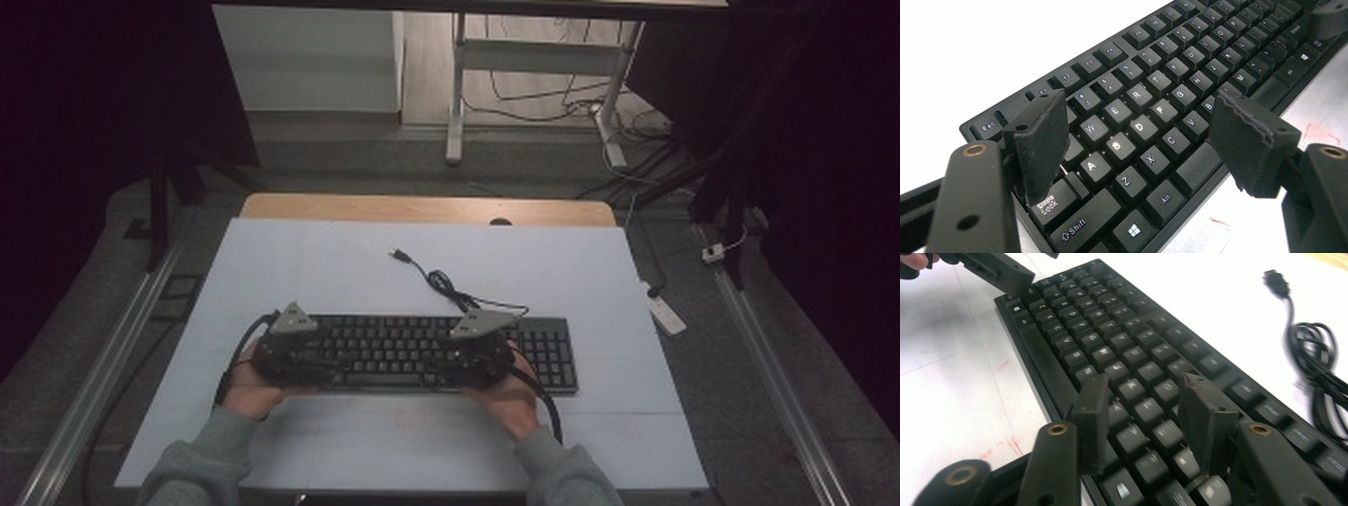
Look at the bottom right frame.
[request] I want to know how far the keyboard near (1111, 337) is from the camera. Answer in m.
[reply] Roughly 0.185 m.
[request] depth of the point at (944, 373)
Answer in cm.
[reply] That's 19.3 cm.
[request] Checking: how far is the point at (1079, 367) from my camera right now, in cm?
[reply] Roughly 16.8 cm.
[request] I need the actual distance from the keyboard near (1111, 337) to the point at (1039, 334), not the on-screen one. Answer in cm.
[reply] Somewhere around 6.2 cm.
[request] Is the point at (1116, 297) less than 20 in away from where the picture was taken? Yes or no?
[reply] Yes.
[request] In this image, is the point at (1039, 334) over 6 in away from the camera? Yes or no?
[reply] Yes.
